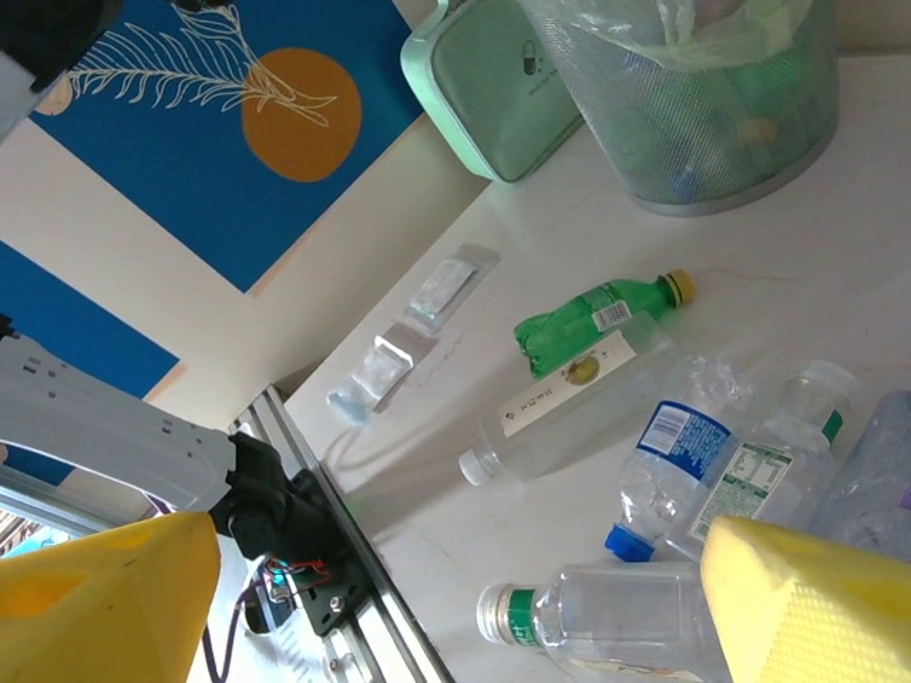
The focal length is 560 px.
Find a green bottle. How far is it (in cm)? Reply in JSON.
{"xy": [555, 337], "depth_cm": 49.1}
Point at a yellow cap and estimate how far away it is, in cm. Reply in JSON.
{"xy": [678, 278], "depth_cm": 49.6}
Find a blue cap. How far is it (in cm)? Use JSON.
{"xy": [624, 544], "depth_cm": 37.6}
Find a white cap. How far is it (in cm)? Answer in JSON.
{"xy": [823, 373], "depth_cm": 36.2}
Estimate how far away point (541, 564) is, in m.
0.437
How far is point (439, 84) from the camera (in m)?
0.664
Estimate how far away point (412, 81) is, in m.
0.706
